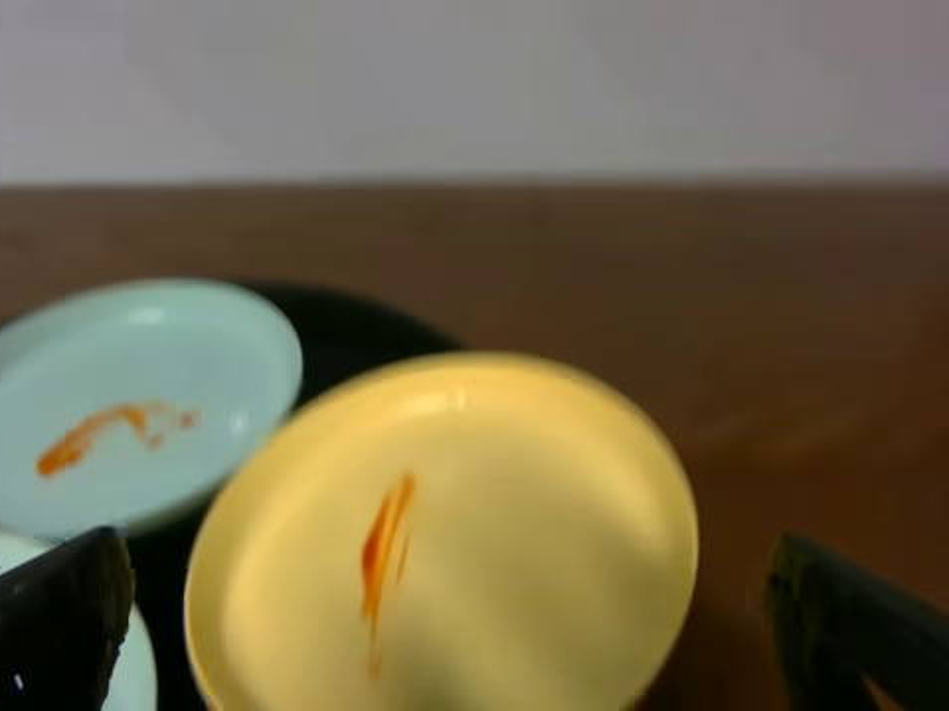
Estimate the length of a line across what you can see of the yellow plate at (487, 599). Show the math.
Physical size ≈ 18.3 cm
Edge pixels: (200, 532), (694, 532)
Apparent size = 694 − 200 = 494 px
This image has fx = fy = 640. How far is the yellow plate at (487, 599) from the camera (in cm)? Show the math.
Distance from the camera = focal length × physical size / apparent size = 640 × 18.3 / 494 = 23.7 cm
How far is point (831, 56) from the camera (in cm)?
53.9
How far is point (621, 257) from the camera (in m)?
0.473
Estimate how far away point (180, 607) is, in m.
0.242
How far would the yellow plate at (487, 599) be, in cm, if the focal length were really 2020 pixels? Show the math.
Distance from the camera = focal length × physical size / apparent size = 2020 × 18.3 / 494 = 74.8 cm
